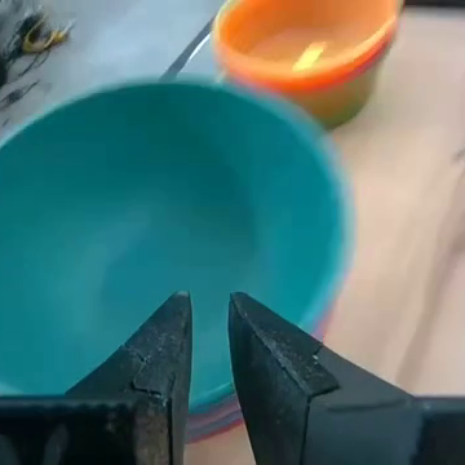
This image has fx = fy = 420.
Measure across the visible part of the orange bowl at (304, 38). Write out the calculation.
Actual size: about 10.9 cm
Edge pixels: (213, 46), (385, 46)
Size in the image = 385 - 213 = 172 px
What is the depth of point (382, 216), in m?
0.25
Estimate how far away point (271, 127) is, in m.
0.19
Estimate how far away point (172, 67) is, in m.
2.07
